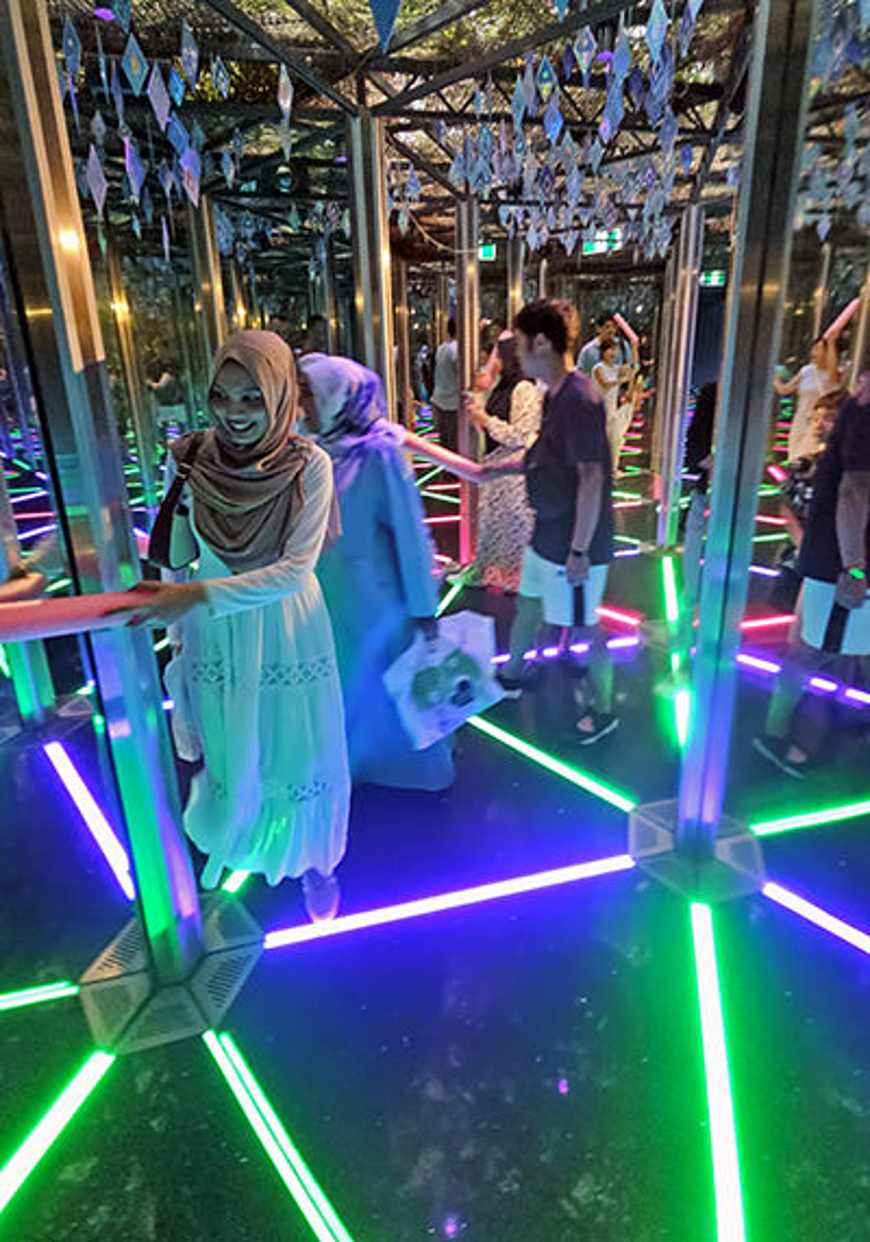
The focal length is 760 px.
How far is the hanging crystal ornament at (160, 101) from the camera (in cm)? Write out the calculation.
Edge pixels: (154, 63), (164, 130)
True size ≈ 22.1 cm
Size in the image = √((164 − 154)² + (130 − 63)²) = 68 px
Depth = focal length × true size ÷ size in the image = 760 × 22.1 ÷ 68 = 247.0 cm
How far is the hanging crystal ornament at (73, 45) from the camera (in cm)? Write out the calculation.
Edge pixels: (71, 19), (71, 80)
True size ≈ 21.2 cm
Size in the image = 80 − 19 = 61 px
Depth = focal length × true size ÷ size in the image = 760 × 21.2 ÷ 61 = 264.1 cm
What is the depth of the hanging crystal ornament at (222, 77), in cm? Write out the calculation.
Edge pixels: (218, 55), (226, 99)
True size ≈ 16.9 cm
Size in the image = √((226 − 218)² + (99 − 55)²) = 45 px
Depth = focal length × true size ÷ size in the image = 760 × 16.9 ÷ 45 = 285.4 cm
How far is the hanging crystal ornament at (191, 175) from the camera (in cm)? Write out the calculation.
Edge pixels: (187, 145), (197, 206)
True size ≈ 30.6 cm
Size in the image = √((197 − 187)² + (206 − 145)²) = 62 px
Depth = focal length × true size ÷ size in the image = 760 × 30.6 ÷ 62 = 375.1 cm
